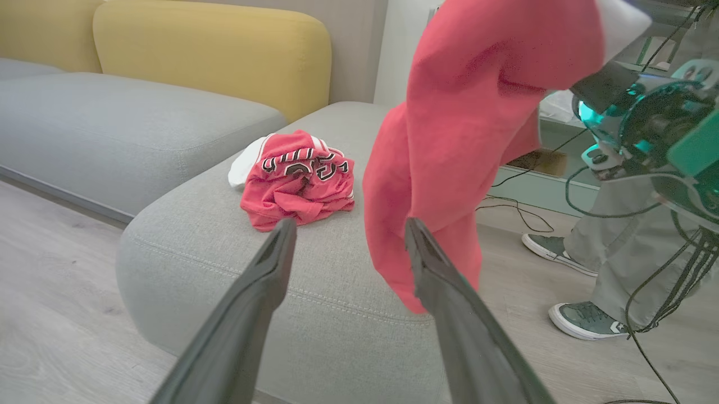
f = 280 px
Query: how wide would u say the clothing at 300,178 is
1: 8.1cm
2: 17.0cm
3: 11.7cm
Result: 2
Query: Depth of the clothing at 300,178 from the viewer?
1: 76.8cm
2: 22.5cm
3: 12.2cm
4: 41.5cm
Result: 4
